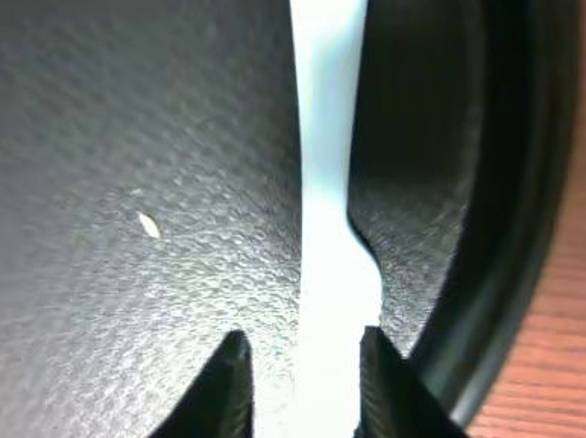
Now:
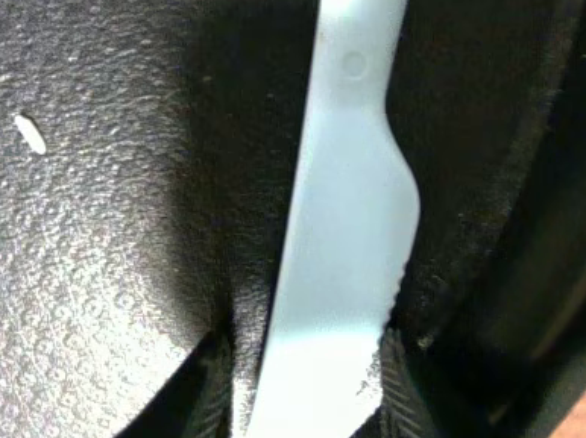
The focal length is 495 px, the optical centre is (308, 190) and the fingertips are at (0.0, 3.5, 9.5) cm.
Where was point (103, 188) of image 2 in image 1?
[188, 260]
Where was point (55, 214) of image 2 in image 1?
[155, 275]
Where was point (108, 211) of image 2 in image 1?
[189, 275]
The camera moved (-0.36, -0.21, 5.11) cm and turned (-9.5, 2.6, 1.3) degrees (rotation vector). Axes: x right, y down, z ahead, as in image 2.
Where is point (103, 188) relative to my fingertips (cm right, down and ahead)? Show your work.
Match in image 1: (188, 260)
Lens distortion: small
Without the rotation = (188, 260) rotated by (9.5, -2.6, -1.3) degrees = (166, 181)
Parallax in x = 166 - 103 = 63 px
Pixels from centre = 166 - 308 = -142 px
Depth = (focal length * move right - pixels from centre * move ahead) / parallax = (495 * (-0.36) - (-142) * 5.11) / 63 = (-178.2 - (-725.62)) / 63 = 547.42 / 63 = 8.7 cm
Right of the camera = (x - centre x) * depth / focal length = (103 - 308) * 8.7 / 495 = -3.6 cm
Down from the camera = (y - centre y) * depth / focal length = (188 - 190) * 8.7 / 495 = 0.0 cm
Offset = (right, down, depth) - fingertips = (-3.6, 0.0, 8.7) - (0.0, 3.5, 9.5) = (-3.6, -3.5, -0.8) cm
If I closed now, would that point be between the fingertips? no
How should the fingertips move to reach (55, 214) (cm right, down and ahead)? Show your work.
Match in image 1: (155, 275)
Lens distortion: small
Without the rotation = (155, 275) rotated by (9.5, -2.6, -1.3) degrees = (134, 196)
Parallax in x = 134 - 55 = 79 px
Pixels from centre = 134 - 308 = -174 px
Depth = (focal length * move right - pixels from centre * move ahead) / parallax = (495 * (-0.36) - (-174) * 5.11) / 79 = (-178.2 - (-889.14)) / 79 = 710.94 / 79 = 9.0 cm
Right of the camera = (x - centre x) * depth / focal length = (55 - 308) * 9.0 / 495 = -4.6 cm
Down from the camera = (y - centre y) * depth / focal length = (214 - 190) * 9.0 / 495 = 0.4 cm
Offset = (right, down, depth) - fingertips = (-4.6, 0.4, 9.0) - (0.0, 3.5, 9.5) = (-4.6, -3.1, -0.5) cm
If I closed now, would that point be between the fingertips? no
